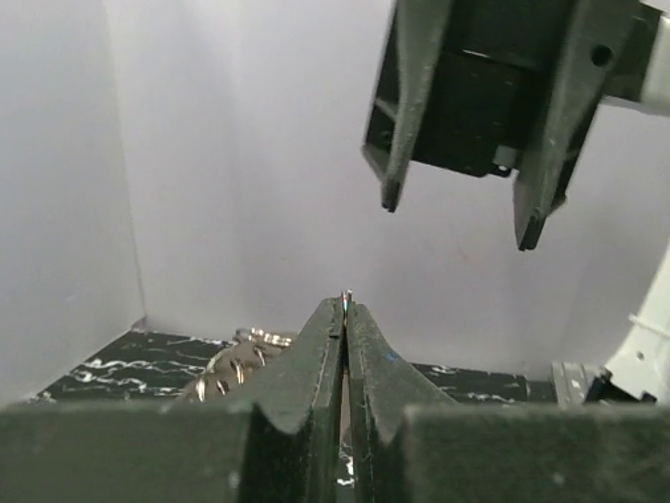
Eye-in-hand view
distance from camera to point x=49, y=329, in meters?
0.807m
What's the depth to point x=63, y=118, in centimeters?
78.6cm
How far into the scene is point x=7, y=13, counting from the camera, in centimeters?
68.1cm
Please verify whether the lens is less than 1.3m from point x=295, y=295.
Yes
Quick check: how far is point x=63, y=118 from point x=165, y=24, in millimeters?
212mm
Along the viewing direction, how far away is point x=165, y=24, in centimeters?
80.6cm
